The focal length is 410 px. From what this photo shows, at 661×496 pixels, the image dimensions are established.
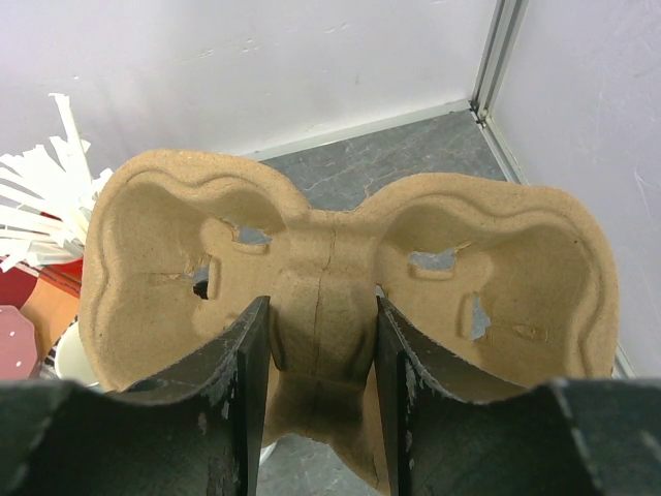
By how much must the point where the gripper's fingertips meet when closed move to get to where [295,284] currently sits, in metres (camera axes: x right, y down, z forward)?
(-0.009, -0.009, -0.017)

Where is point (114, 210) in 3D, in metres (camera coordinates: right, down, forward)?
(-0.085, -0.015, 0.158)

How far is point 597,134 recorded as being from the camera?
0.47m

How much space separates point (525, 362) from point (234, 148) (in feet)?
2.03

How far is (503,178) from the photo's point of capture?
1.996 feet

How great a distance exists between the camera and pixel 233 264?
0.18 m

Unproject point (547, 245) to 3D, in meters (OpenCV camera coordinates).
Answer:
(0.080, -0.001, 0.146)

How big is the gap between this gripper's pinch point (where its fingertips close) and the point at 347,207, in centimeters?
47.6

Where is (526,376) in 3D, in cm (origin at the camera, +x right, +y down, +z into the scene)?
(7.7, 5.0, 15.6)

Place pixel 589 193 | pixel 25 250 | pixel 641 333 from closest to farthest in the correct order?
pixel 25 250, pixel 641 333, pixel 589 193

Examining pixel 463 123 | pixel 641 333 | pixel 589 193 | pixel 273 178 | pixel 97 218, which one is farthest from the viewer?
pixel 463 123

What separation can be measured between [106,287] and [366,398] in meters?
0.11

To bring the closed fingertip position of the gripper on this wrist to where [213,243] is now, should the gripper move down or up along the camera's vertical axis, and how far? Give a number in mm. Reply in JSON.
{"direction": "up", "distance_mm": 23}

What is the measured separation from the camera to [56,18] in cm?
46.0

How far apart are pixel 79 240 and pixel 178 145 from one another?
0.912 feet

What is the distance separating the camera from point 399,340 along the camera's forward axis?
3.92 inches

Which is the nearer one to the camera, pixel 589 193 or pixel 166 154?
pixel 166 154

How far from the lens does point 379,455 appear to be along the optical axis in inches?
5.30

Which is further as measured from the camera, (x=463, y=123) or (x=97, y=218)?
(x=463, y=123)

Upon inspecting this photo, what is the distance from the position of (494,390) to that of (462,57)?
2.198ft

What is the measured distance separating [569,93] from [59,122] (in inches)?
27.18

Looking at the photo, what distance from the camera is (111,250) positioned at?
0.16 metres

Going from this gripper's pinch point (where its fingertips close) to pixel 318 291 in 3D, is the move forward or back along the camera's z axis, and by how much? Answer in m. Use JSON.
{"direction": "back", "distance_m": 0.018}

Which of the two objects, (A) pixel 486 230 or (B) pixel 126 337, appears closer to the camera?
(A) pixel 486 230

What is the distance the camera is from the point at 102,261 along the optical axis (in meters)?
0.16

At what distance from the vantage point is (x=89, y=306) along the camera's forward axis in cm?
16.0

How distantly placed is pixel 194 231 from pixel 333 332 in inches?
3.48
